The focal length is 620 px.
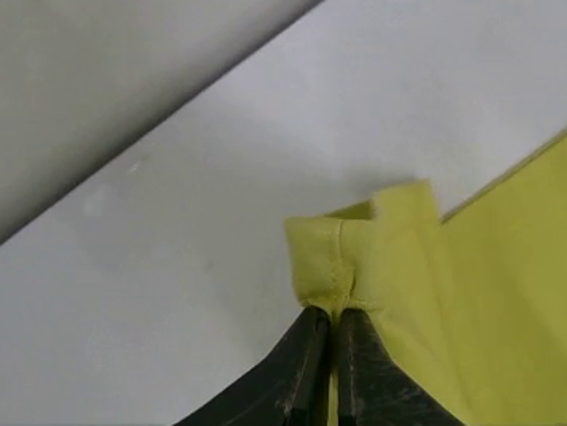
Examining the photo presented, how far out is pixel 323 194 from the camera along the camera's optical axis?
0.308m

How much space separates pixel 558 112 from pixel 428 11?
79 mm

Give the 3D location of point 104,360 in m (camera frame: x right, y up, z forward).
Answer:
(-0.093, -0.077, 0.332)

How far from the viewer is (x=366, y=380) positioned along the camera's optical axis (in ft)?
0.309

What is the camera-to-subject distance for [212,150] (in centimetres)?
32.2

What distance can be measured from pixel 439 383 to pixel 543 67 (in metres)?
0.156

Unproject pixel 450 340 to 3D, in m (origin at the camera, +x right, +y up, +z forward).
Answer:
(0.078, -0.060, 0.282)

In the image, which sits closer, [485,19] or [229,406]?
[229,406]

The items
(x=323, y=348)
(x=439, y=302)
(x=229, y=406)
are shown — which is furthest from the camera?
(x=439, y=302)

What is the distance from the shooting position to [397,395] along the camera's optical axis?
0.287 feet

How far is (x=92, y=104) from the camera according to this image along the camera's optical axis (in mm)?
301

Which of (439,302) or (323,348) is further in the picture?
(439,302)

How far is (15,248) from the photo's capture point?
345mm

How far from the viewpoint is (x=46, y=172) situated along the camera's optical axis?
331mm

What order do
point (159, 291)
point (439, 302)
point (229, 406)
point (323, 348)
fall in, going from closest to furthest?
point (229, 406), point (323, 348), point (439, 302), point (159, 291)

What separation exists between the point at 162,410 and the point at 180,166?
0.126 meters

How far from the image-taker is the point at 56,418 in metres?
0.337

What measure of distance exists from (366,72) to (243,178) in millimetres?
80

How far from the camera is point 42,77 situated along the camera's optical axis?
0.262m

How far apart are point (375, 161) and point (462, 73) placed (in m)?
0.059

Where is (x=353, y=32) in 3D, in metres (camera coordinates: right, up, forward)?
(0.035, 0.087, 0.307)

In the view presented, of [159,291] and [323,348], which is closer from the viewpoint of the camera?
[323,348]

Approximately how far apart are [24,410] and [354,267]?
10.70 inches
